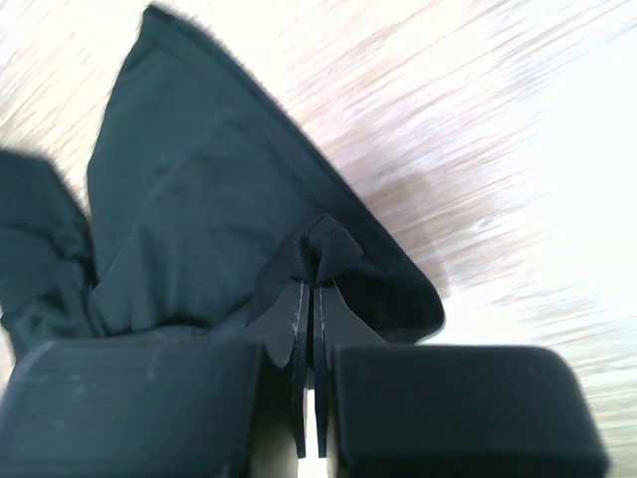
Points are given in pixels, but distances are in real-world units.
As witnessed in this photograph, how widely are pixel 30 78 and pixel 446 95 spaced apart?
34.6 cm

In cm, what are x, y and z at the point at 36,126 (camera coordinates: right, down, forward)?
(-25.2, -9.9, 34.2)

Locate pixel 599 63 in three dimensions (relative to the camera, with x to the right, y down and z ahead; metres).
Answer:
(0.131, -0.082, 0.181)

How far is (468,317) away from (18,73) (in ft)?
1.357

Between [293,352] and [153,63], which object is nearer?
[293,352]

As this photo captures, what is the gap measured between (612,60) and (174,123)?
267 millimetres

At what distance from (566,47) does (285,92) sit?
153 millimetres

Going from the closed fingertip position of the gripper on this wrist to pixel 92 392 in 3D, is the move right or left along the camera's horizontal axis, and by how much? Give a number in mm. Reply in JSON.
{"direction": "left", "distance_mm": 16}

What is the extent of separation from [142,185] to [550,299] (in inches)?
11.75

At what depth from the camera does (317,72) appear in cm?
23.4

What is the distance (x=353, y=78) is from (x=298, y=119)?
1.69 inches

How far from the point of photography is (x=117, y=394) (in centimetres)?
3.2

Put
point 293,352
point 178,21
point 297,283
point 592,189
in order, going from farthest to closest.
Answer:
point 178,21 > point 592,189 > point 297,283 > point 293,352

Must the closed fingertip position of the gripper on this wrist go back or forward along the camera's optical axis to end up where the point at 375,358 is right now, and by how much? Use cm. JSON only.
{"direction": "back", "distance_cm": 11.5}

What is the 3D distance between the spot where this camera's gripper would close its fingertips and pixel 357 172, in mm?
109

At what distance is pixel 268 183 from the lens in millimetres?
269

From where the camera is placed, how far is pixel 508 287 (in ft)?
0.718

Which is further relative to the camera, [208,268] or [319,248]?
[208,268]

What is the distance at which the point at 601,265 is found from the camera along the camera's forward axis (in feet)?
0.652

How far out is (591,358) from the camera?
210 mm

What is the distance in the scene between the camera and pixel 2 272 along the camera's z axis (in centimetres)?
38.3

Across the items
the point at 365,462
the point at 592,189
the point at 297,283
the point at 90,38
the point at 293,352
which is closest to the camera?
the point at 365,462

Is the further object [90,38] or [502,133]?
[90,38]

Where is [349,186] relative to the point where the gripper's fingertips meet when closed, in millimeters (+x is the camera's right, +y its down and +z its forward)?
(21, -50, 92)

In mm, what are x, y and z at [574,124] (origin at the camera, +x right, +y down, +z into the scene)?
(126, -56, 190)

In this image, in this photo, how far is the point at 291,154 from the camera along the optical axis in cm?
25.6

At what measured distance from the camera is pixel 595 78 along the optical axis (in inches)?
7.21
